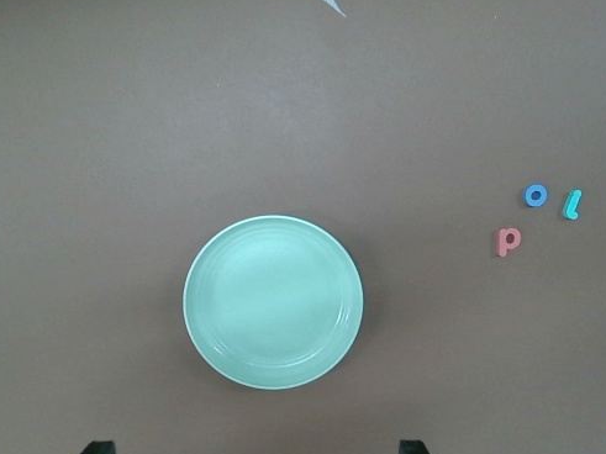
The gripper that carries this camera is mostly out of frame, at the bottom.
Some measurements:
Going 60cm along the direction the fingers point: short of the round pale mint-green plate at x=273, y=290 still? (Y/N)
N

